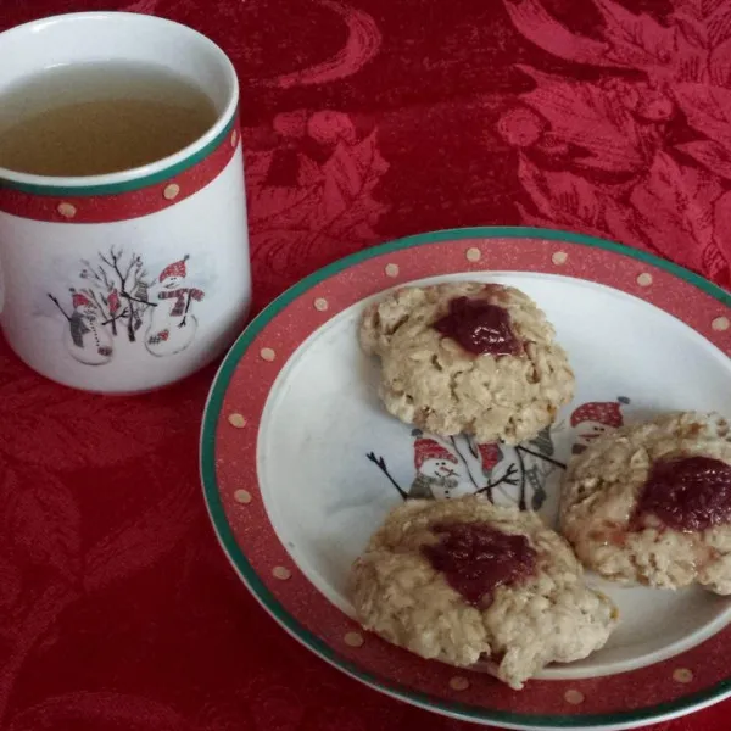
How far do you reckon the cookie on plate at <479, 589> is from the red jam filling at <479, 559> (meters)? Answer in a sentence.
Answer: The vector from the cookie on plate at <479, 589> to the red jam filling at <479, 559> has a length of 0.008 meters.
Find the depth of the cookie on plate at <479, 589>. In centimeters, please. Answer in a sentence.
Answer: Looking through the camera, the cookie on plate at <479, 589> is about 36.3 centimeters away.
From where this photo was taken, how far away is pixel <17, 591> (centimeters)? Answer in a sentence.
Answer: The camera is separated from pixel <17, 591> by 39.2 centimeters.
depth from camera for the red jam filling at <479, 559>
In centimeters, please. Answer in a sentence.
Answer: Along the camera's viewing axis, the red jam filling at <479, 559> is 36.7 centimeters out.
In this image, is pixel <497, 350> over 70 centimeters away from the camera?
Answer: nope
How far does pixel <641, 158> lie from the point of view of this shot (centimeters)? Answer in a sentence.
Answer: From where the picture was taken, pixel <641, 158> is about 52.8 centimeters away.
